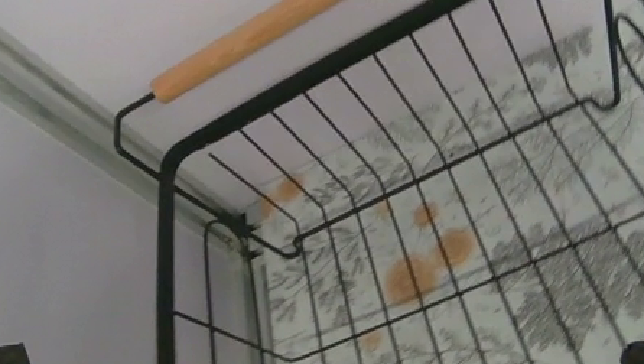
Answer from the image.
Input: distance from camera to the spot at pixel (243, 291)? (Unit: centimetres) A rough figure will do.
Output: Close to 55 cm.
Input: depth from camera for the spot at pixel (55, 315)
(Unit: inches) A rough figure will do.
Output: Close to 16 in.
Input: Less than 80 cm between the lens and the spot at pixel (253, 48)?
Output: Yes
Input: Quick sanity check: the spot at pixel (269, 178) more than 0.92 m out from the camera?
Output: No
